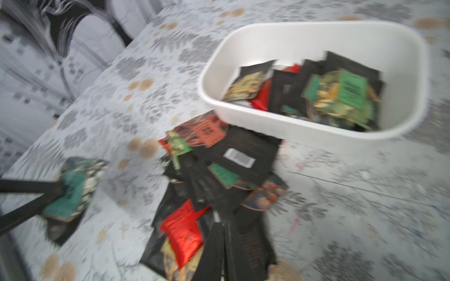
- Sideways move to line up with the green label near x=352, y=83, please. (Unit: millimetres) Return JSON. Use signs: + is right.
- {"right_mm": 162}
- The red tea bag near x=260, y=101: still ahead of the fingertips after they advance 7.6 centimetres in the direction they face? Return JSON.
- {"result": true}
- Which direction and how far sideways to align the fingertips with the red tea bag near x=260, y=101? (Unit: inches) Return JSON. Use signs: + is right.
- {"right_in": 2}
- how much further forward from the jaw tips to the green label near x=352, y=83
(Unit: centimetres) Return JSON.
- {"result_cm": 15}
